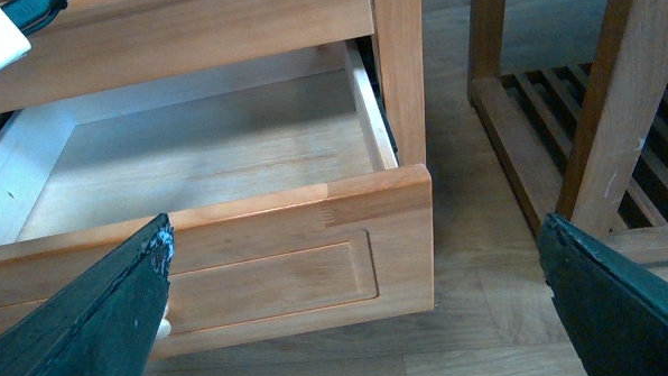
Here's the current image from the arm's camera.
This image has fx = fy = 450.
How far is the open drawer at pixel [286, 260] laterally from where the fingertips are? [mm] About 23 millimeters to the left.
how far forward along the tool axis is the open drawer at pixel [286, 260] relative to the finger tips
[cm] Something like 11.8 centimeters.
